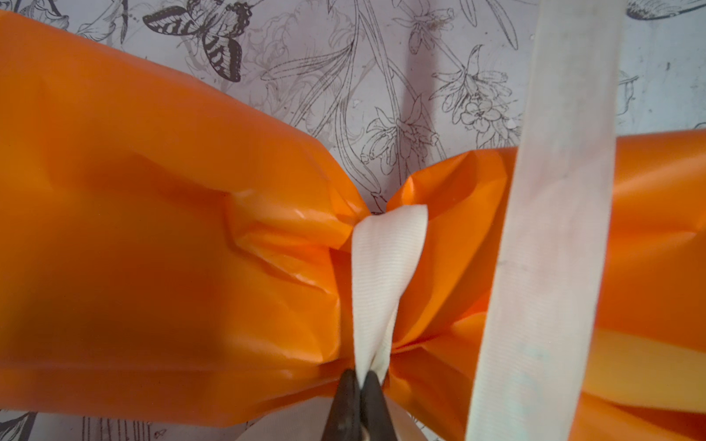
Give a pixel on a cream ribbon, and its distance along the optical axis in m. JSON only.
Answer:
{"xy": [384, 272], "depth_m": 0.095}

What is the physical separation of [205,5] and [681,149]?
26.5cm

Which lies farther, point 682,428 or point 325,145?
point 325,145

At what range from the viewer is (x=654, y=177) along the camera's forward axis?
0.070 metres

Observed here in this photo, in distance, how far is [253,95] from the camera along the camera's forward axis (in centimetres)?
19.1

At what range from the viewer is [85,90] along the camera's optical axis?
0.089 m

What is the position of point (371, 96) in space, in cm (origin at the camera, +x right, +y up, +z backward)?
(1.1, 7.2, -18.3)

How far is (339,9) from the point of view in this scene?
0.659 ft

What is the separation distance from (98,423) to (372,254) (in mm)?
172

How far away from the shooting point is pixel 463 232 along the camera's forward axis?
9.3cm

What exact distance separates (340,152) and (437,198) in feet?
0.274

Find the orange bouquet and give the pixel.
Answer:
[136,236]

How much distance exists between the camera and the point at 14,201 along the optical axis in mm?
85

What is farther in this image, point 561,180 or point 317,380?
point 317,380

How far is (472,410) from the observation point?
0.244ft

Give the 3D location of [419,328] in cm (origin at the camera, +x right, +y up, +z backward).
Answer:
(2.2, -3.4, -9.8)

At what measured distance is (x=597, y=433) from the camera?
7.4 cm

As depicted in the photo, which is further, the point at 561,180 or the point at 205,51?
the point at 205,51

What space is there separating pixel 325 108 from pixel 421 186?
0.316ft
